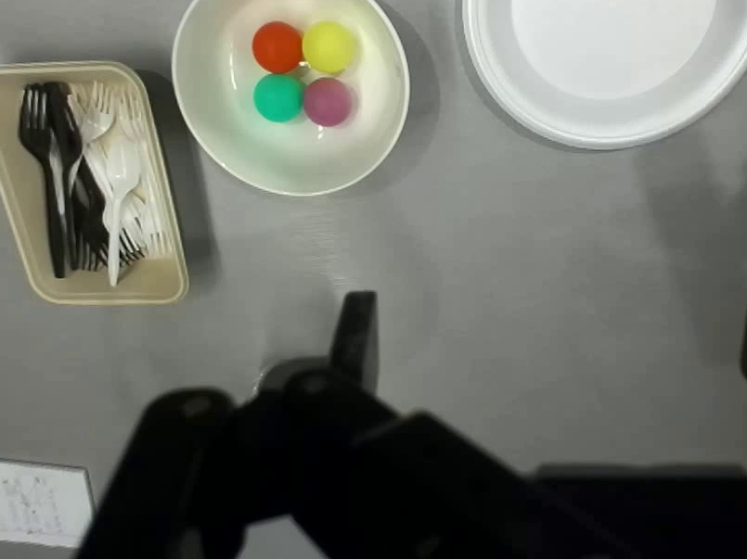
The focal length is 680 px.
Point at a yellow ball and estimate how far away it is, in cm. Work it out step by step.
Position in the image: (330, 45)
Opposite edges: (302, 47), (355, 47)
Apparent span = 355 − 302 = 53 px
True span ≈ 4.0 cm
Depth = focal length × true span ÷ apparent span = 680 × 4.0 ÷ 53 = 51.3 cm
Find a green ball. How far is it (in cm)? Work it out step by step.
Position in the image: (280, 89)
Opposite edges: (253, 98), (302, 98)
Apparent span = 302 − 253 = 49 px
True span ≈ 3.8 cm
Depth = focal length × true span ÷ apparent span = 680 × 3.8 ÷ 49 = 52.7 cm
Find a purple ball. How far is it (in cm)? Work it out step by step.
Position in the image: (326, 94)
Opposite edges: (324, 125), (330, 78)
Apparent span = √((330 − 324)² + (125 − 78)²) = 47 px
True span ≈ 3.7 cm
Depth = focal length × true span ÷ apparent span = 680 × 3.7 ÷ 47 = 53.5 cm
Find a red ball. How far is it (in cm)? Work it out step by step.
Position in the image: (276, 45)
Opposite edges: (274, 21), (279, 72)
Apparent span = √((279 − 274)² + (72 − 21)²) = 51 px
True span ≈ 3.8 cm
Depth = focal length × true span ÷ apparent span = 680 × 3.8 ÷ 51 = 50.7 cm
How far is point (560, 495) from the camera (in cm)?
8.5
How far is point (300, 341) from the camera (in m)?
0.687
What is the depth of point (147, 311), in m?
0.688
